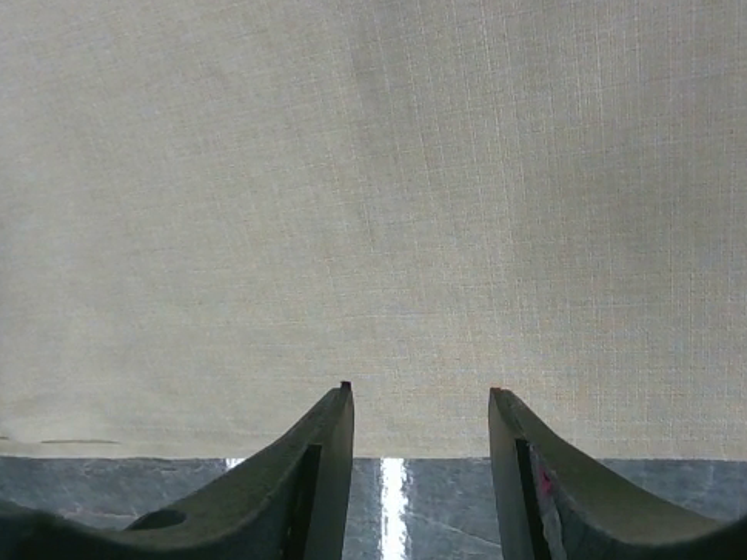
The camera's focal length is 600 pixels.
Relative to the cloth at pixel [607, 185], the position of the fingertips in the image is lower.
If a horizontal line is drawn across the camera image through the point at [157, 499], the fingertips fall above it.
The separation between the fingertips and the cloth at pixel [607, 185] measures 10 centimeters.
